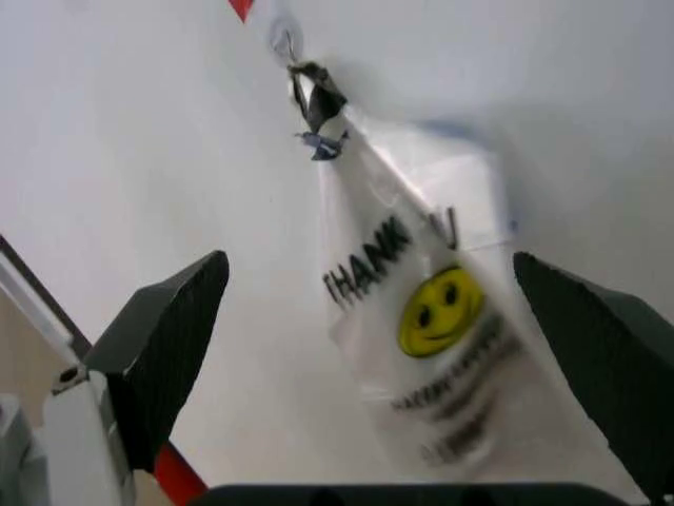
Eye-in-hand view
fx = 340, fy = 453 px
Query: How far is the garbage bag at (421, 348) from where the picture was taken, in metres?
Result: 0.389 metres
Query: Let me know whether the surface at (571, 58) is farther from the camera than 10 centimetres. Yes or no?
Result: yes
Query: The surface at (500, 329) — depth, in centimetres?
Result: 37.6 centimetres
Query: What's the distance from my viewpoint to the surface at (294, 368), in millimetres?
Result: 556 millimetres
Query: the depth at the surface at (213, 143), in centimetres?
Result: 44.5 centimetres
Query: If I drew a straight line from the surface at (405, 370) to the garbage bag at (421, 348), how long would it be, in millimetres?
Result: 29 millimetres
